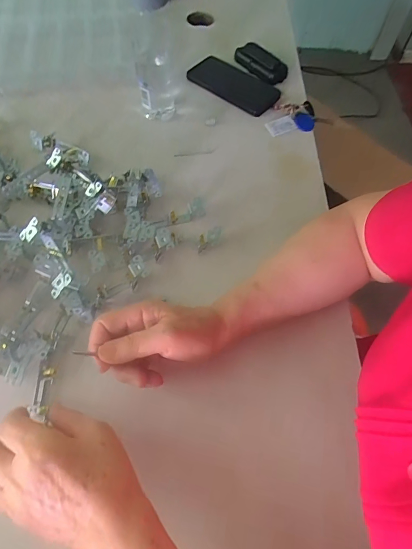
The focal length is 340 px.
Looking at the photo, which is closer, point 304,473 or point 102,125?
point 304,473

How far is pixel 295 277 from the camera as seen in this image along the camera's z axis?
376mm

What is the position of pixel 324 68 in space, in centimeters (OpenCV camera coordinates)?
(75.8, -131.6, 220.3)

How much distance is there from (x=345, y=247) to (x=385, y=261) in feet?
0.178

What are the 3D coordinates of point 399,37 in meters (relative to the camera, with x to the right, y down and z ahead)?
(1.032, -1.261, 1.833)

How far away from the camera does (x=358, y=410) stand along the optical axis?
278 mm

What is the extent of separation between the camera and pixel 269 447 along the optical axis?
38.3 centimetres

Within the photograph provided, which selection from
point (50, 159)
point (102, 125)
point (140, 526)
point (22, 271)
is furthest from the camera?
point (102, 125)

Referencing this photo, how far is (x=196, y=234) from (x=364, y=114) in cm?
170.7

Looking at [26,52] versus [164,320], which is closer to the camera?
[164,320]

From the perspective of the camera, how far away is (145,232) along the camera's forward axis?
0.452m

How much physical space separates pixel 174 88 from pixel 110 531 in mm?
605

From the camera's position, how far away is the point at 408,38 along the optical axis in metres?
1.871

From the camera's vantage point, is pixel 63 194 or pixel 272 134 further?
pixel 272 134

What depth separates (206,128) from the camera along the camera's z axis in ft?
1.885

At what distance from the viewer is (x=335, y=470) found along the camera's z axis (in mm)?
378

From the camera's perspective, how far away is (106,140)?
57.1 cm

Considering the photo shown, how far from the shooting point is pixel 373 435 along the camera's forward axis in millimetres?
258

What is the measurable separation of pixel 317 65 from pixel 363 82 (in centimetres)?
29.3

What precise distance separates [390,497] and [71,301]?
0.352 meters

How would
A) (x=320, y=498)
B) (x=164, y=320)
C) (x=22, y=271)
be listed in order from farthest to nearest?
(x=22, y=271) → (x=320, y=498) → (x=164, y=320)

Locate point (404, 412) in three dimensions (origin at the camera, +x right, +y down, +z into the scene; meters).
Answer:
(0.140, 0.097, 0.243)

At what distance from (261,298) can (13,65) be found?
59.4 centimetres
